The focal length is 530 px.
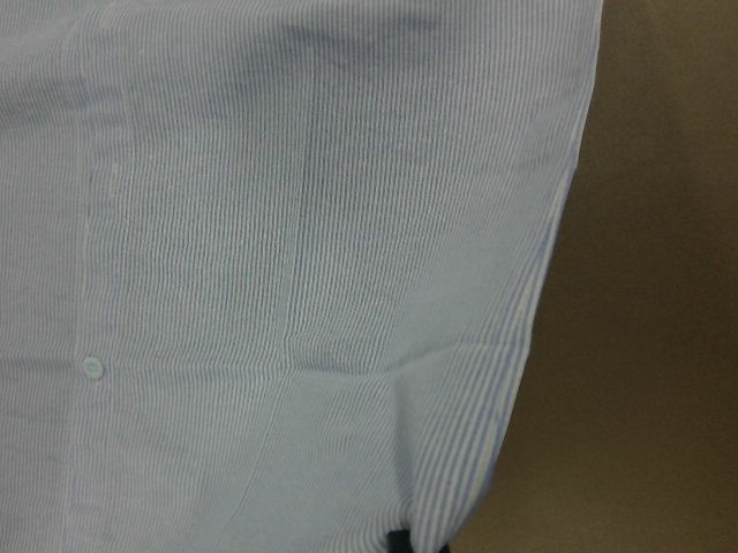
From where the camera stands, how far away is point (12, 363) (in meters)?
0.318

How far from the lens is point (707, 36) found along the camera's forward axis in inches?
9.95

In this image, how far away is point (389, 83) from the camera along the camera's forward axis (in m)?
0.266

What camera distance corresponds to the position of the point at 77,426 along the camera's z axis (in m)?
0.311

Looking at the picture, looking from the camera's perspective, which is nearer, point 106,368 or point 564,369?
point 564,369

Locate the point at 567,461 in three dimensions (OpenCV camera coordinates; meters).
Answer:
(0.095, 0.090, 0.257)

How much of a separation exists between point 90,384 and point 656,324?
11.98 inches

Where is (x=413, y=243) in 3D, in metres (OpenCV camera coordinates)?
(0.021, -0.016, 0.267)

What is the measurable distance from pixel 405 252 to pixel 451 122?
0.068 meters

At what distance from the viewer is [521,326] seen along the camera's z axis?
18.1 cm

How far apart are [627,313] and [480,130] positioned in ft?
0.372

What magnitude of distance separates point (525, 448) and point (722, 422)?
0.295 feet

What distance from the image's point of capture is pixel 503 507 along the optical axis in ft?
0.860

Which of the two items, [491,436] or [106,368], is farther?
[106,368]

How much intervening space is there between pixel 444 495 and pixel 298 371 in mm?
140

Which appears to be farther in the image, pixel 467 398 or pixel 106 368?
pixel 106 368

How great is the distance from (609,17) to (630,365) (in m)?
0.170

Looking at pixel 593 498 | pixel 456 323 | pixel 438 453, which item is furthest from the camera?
pixel 593 498

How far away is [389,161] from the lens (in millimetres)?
270

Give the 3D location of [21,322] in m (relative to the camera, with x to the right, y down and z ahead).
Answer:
(-0.208, 0.028, 0.317)

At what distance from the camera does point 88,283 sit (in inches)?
12.19

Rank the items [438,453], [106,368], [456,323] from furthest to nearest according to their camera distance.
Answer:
[106,368] → [456,323] → [438,453]

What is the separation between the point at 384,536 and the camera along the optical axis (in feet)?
0.509
